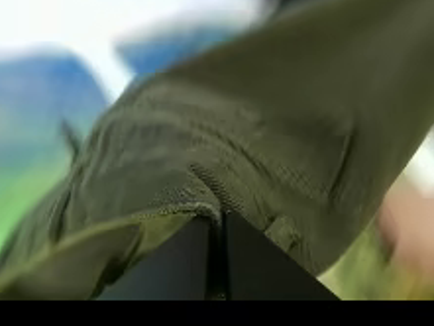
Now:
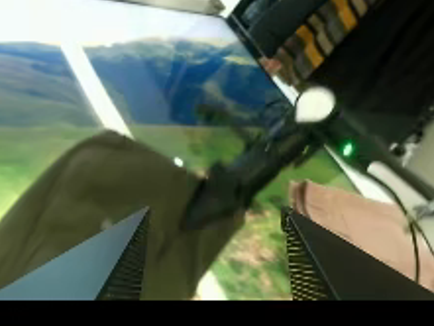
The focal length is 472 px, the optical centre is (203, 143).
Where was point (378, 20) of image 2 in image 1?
out of view
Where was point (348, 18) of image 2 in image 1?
out of view
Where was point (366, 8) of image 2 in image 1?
out of view
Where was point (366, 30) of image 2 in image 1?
out of view
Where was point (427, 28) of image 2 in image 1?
out of view
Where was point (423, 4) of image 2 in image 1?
out of view
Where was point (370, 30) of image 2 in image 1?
out of view
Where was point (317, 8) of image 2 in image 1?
out of view
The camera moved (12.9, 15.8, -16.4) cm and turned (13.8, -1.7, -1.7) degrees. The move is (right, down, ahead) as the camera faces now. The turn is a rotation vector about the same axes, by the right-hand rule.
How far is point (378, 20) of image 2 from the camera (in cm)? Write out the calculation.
Match in image 1: out of view, so can't triangulate
Depth by eye: about 107.8 cm
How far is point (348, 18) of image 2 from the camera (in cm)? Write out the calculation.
Match in image 1: out of view, so can't triangulate
Depth by eye: about 106.5 cm
